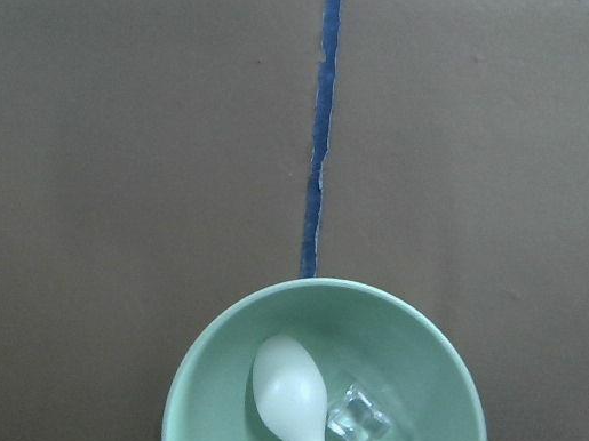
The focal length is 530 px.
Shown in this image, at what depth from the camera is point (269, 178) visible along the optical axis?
29.0cm

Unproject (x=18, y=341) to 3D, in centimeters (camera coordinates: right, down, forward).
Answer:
(-15.4, 6.7, 30.2)

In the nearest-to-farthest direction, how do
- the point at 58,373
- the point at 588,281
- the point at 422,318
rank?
the point at 422,318
the point at 588,281
the point at 58,373

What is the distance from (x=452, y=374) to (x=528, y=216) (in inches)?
3.94

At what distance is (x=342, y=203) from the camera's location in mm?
285

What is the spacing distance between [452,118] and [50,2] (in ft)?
0.787

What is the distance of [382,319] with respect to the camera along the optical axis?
0.242 m

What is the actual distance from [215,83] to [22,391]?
202 millimetres

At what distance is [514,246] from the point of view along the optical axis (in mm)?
276

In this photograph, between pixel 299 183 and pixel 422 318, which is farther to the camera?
pixel 299 183

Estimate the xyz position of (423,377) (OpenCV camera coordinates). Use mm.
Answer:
(60, 73, 247)

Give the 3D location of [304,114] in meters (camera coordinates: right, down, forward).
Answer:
(0.006, -0.058, 0.289)

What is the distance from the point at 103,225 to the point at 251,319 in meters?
0.111

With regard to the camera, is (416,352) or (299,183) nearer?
(416,352)

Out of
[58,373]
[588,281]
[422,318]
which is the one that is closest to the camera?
[422,318]

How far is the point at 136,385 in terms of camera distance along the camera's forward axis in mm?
294

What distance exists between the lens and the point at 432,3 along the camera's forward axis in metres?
0.283

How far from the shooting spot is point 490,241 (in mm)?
277

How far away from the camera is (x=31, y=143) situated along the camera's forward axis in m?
0.305

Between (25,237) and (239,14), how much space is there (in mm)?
175

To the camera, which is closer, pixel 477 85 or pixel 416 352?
pixel 416 352

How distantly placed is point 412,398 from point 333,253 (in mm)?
82

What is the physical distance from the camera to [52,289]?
301mm
